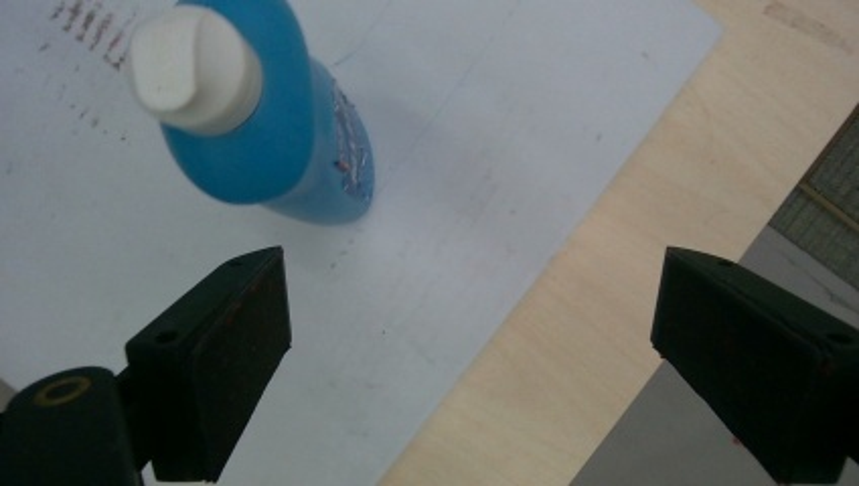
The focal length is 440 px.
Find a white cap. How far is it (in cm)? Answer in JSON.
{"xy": [195, 71], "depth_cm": 10.7}
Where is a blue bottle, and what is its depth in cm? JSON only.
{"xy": [266, 138], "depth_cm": 13.8}
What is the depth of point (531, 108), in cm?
30.4
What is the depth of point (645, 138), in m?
0.310
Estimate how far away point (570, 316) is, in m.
0.313
